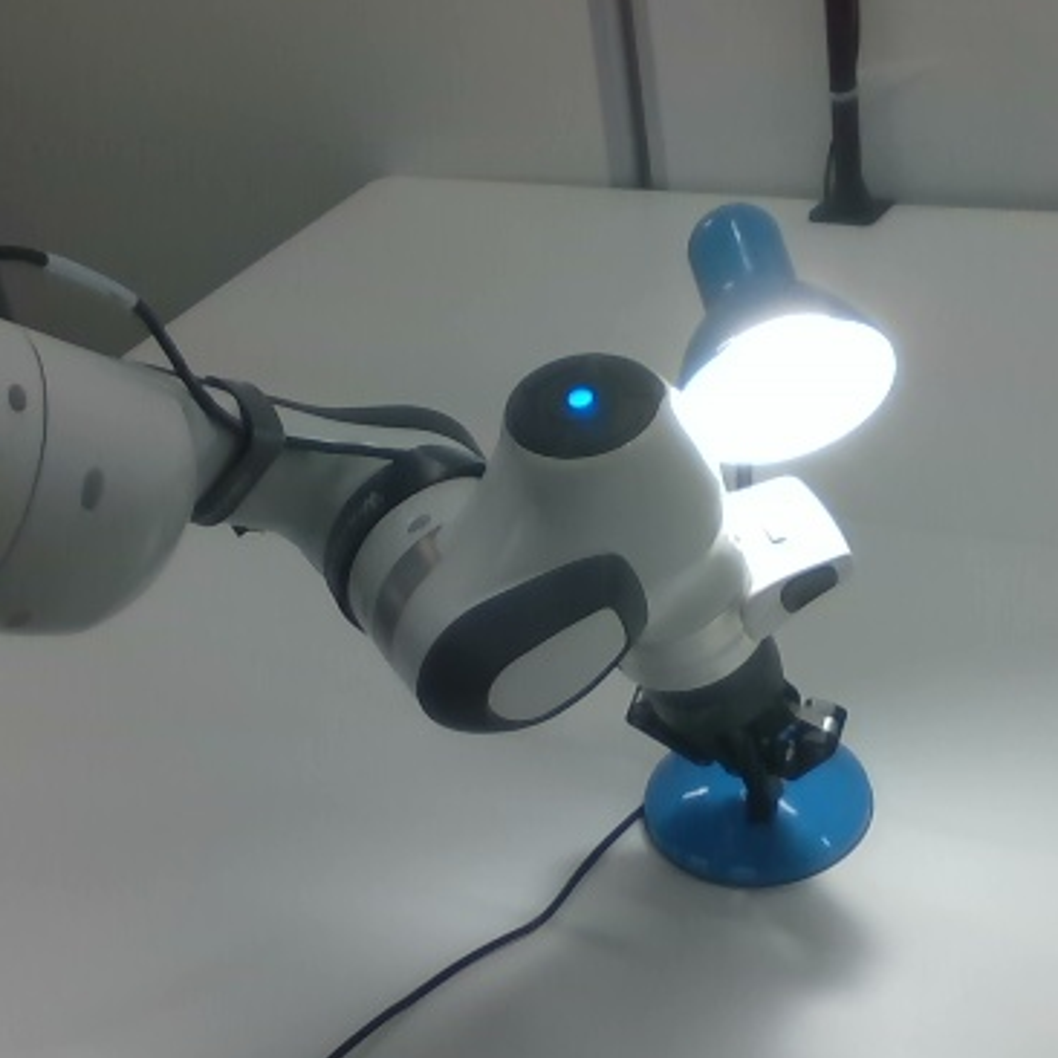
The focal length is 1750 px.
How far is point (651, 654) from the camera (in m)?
0.85
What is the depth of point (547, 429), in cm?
75.5
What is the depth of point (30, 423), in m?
0.59
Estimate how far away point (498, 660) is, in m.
0.76
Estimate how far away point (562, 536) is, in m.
0.76
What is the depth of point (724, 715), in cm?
90.7
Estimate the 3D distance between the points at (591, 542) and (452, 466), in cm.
9.2
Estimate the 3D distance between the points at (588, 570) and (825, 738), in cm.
23.1
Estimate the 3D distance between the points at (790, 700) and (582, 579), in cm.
21.6
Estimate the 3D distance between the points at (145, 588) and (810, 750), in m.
0.42
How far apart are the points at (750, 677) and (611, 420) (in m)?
0.20
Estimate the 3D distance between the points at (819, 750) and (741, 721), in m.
0.06
